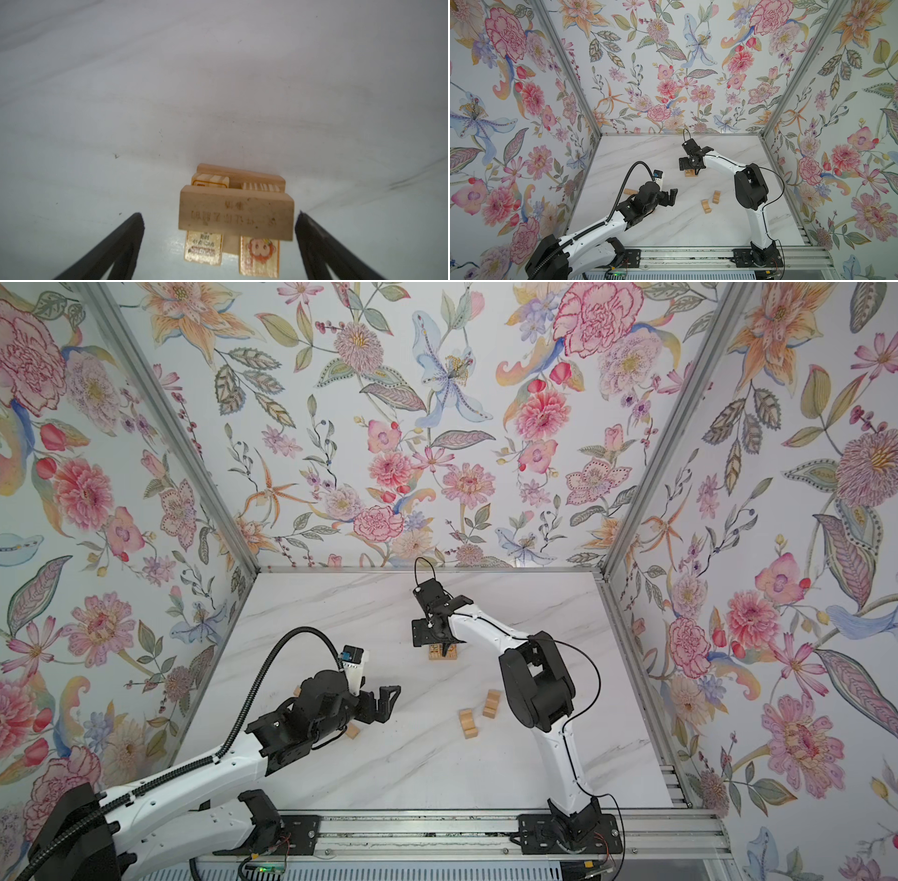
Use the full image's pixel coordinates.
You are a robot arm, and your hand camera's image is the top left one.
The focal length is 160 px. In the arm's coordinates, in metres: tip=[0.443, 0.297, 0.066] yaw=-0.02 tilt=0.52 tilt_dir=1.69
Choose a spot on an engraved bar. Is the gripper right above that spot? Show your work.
Engraved bar: pixel (236, 213)
Going straight down, the gripper lands at: (218, 215)
Gap right in the picture ≈ 0.012 m
Gap up in the picture ≈ 0.002 m
Picture right, in the arm's axes = (cos(yaw), sin(yaw)) = (cos(-0.02), sin(-0.02)) = (1.000, -0.020)
Picture up, in the arm's axes = (-sin(yaw), cos(yaw)) = (0.020, 1.000)
Move = gap right × picture right + gap up × picture up = 0.012 × (1.000, -0.020) + 0.002 × (0.020, 1.000) = (0.012, 0.002) m
New position = tip + move = (0.443, 0.297) + (0.012, 0.002) = (0.455, 0.299) m
Length of the move = √(0.012² + 0.002²) = 0.012 m
Lined up (within 0.02 m)? 0.012 < 0.02, so yes
